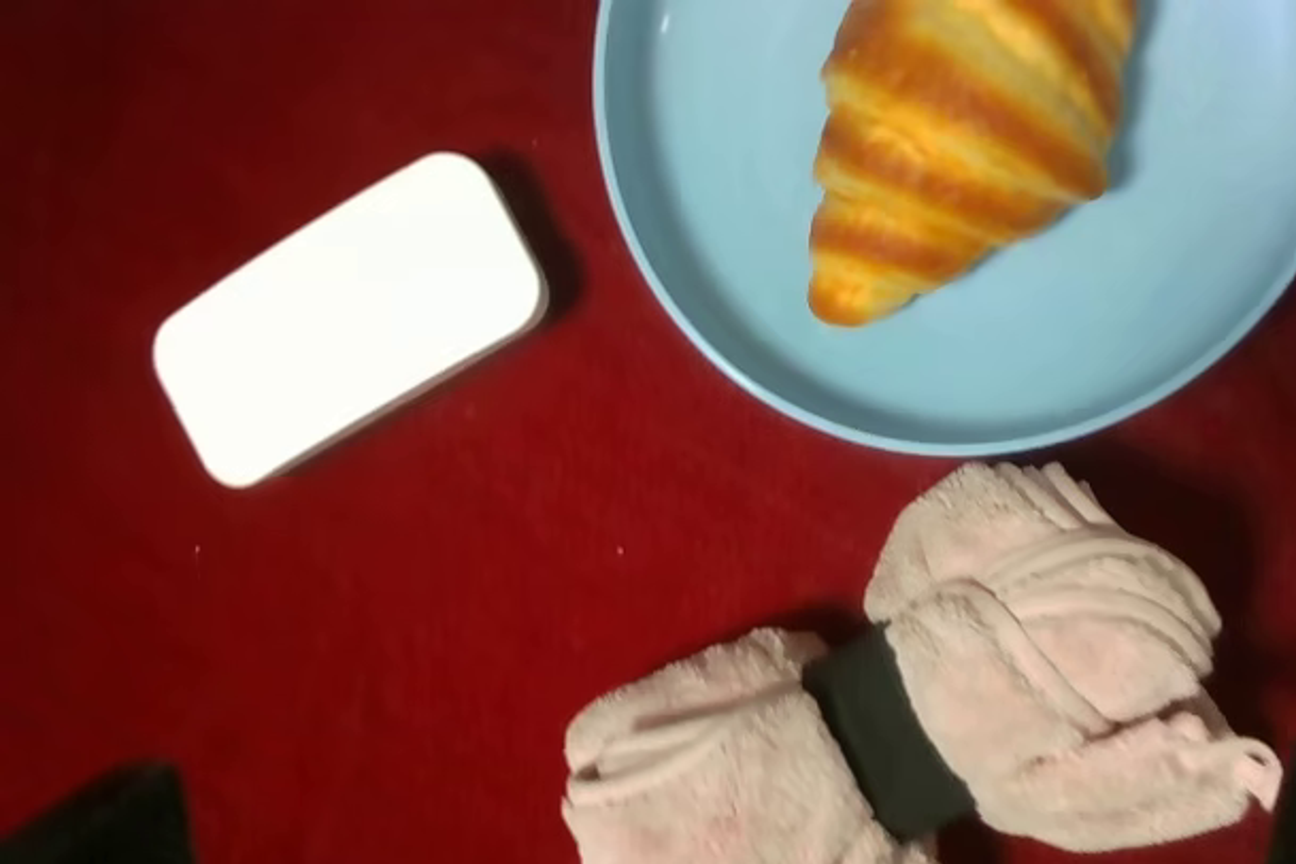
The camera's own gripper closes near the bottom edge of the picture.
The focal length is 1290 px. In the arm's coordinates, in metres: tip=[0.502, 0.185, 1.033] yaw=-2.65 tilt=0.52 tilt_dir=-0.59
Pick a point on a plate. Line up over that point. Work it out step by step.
Plate: pixel (1109, 309)
Going straight down, the gripper lands at: (928, 671)
Gap right in the image ≈ 0.051 m
Gap up in the image ≈ 0.104 m
Image right, in the arm's axes = (cos(yaw), sin(yaw)) = (cos(-2.65), sin(-2.65)) = (-0.882, -0.472)
Image up, in the arm's axes = (-sin(yaw), cos(yaw)) = (0.472, -0.882)
Move = gap right × image right + gap up × image up = 0.051 × (-0.882, -0.472) + 0.104 × (0.472, -0.882) = (0.004, -0.116) m
New position = tip + move = (0.502, 0.185) + (0.004, -0.116) = (0.506, 0.069) m
Distance to move = √(0.004² + (-0.116)²) = 0.116 m
Lined up to begin with (within 0.02 m)? 0.116 ≥ 0.02, so no
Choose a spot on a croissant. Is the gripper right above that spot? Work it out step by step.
Croissant: pixel (971, 107)
Going straight down, the gripper lands at: (928, 671)
Gap right in the image ≈ 0.015 m
Gap up in the image ≈ 0.146 m
Image right, in the arm's axes = (cos(yaw), sin(yaw)) = (cos(-2.65), sin(-2.65)) = (-0.882, -0.472)
Image up, in the arm's axes = (-sin(yaw), cos(yaw)) = (0.472, -0.882)
Move = gap right × image right + gap up × image up = 0.015 × (-0.882, -0.472) + 0.146 × (0.472, -0.882) = (0.056, -0.136) m
New position = tip + move = (0.502, 0.185) + (0.056, -0.136) = (0.558, 0.049) m
Distance to move = √(0.056² + (-0.136)²) = 0.147 m
Lined up (within 0.02 m)? 0.147 ≥ 0.02, so no
